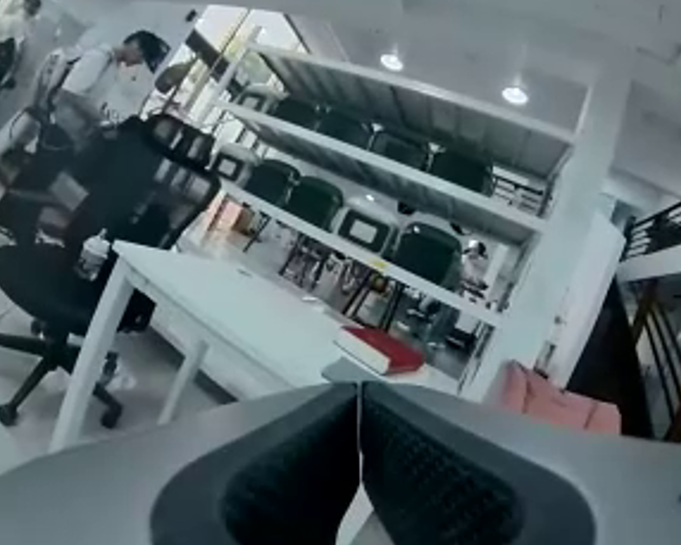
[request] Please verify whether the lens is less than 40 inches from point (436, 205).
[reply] no
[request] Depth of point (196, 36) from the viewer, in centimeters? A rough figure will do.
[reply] 526 centimeters
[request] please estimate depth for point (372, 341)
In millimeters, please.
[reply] 1054 millimeters
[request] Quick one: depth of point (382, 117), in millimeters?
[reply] 2300 millimeters
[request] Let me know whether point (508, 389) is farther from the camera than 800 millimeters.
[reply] yes
